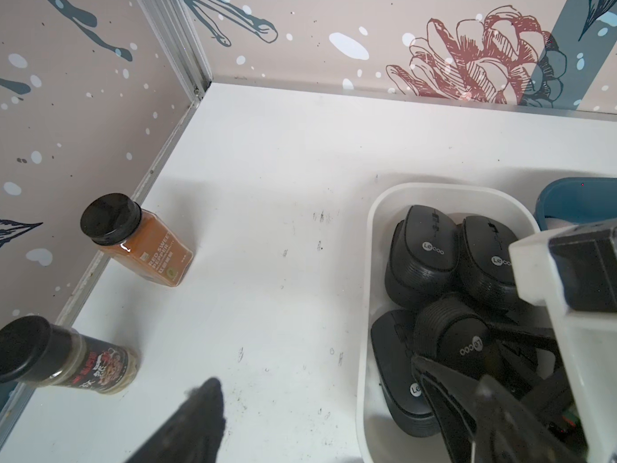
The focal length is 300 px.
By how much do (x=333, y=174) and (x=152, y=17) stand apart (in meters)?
0.347

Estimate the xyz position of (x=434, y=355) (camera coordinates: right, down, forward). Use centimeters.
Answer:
(9.2, 8.4, 21.1)

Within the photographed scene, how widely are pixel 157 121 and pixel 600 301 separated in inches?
22.55

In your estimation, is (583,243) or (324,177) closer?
(583,243)

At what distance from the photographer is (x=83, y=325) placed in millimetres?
351

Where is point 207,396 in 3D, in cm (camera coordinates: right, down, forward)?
(-2.8, 4.3, 9.1)

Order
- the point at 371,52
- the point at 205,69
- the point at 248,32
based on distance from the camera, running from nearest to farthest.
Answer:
the point at 371,52
the point at 248,32
the point at 205,69

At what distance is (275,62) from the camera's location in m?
0.509

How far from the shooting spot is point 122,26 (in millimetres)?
427

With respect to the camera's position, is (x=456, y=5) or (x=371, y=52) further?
(x=371, y=52)

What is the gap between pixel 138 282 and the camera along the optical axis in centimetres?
36.6

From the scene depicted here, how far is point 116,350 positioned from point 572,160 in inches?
22.17

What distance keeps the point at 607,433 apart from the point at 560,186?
245 mm

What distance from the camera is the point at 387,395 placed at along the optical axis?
25.5 cm

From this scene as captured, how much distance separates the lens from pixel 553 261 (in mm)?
116

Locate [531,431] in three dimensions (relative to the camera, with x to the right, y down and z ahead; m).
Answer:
(0.052, 0.044, 0.066)

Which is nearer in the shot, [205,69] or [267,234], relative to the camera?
[267,234]

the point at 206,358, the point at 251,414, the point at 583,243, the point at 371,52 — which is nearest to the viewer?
the point at 583,243

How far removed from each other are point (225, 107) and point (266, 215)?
211 mm

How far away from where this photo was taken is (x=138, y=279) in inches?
14.46

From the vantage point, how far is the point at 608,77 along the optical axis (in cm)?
37.8

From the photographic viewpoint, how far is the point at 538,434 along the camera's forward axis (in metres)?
0.065

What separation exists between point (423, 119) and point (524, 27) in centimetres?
17.0
